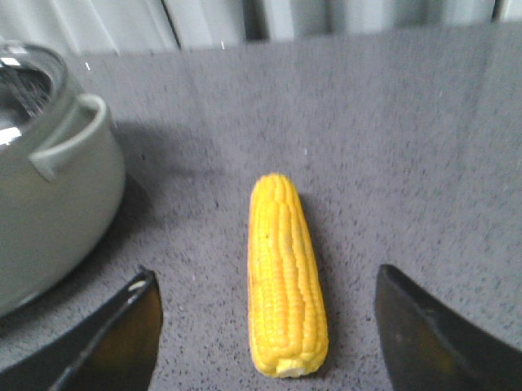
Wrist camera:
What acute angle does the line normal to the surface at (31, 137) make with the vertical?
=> 71°
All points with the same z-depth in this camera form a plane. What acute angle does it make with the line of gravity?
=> 46°
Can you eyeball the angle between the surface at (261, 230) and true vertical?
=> 63°
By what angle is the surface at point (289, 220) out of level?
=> 27°
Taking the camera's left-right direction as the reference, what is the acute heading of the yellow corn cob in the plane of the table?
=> 89°
